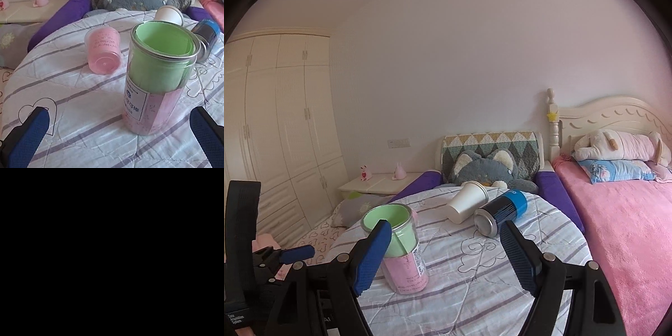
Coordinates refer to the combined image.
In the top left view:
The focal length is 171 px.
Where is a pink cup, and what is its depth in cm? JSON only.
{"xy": [104, 51], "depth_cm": 26.8}
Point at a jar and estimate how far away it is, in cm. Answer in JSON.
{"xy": [156, 79], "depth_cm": 14.6}
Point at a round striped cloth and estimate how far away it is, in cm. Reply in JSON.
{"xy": [111, 167], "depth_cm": 16.9}
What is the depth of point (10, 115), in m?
0.215
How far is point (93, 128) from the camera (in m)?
0.211
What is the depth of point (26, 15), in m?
1.091
